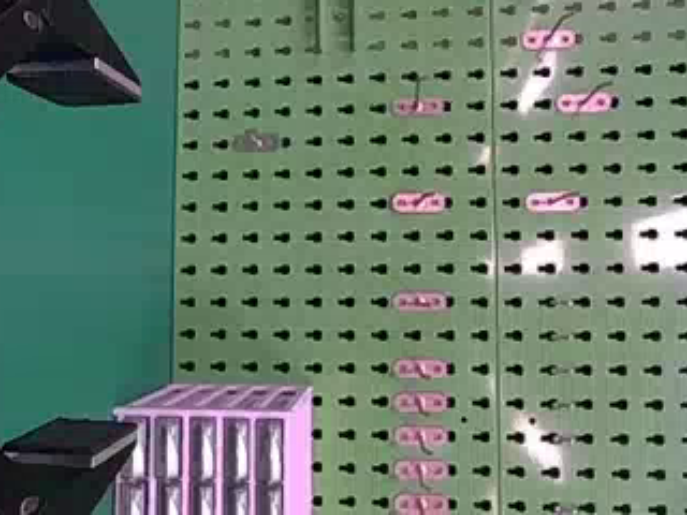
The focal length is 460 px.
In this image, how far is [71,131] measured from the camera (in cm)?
50.7

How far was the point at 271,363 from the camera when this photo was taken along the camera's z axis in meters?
0.71

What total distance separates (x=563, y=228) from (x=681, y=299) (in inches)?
8.16

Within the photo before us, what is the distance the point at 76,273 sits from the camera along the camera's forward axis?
510mm

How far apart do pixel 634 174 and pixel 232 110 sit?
61.7cm

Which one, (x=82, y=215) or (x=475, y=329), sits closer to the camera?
(x=82, y=215)

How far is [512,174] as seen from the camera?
718mm

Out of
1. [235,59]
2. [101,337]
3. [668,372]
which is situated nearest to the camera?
[101,337]

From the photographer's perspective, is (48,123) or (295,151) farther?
(295,151)

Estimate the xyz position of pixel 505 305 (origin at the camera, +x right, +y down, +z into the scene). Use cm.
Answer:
(24.0, 7.2, 67.8)

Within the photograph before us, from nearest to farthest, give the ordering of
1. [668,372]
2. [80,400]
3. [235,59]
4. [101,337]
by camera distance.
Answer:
[80,400] < [101,337] < [668,372] < [235,59]

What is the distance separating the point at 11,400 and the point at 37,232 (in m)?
0.16

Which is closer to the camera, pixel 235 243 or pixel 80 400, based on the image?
pixel 80 400

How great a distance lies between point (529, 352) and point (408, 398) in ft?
0.62

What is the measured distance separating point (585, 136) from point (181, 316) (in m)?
0.67

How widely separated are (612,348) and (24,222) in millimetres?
746

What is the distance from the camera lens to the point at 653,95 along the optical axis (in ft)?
2.21

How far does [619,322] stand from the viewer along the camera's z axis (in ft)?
2.17

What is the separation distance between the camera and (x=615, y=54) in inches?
26.85

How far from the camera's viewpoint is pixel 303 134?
2.371ft

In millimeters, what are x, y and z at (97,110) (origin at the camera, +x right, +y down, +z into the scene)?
(-290, -173, 551)

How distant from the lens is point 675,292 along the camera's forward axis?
65.6 cm

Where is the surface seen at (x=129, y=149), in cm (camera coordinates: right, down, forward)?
(-28.1, -14.3, 61.6)
